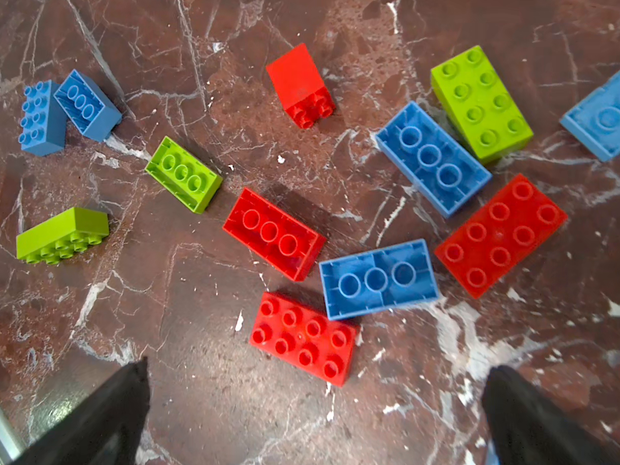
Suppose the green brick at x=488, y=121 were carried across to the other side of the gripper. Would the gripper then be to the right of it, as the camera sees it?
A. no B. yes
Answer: B. yes
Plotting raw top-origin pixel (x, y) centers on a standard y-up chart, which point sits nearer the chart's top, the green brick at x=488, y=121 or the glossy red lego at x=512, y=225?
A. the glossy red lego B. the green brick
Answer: A. the glossy red lego
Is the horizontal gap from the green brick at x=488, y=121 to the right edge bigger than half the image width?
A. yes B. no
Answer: B. no
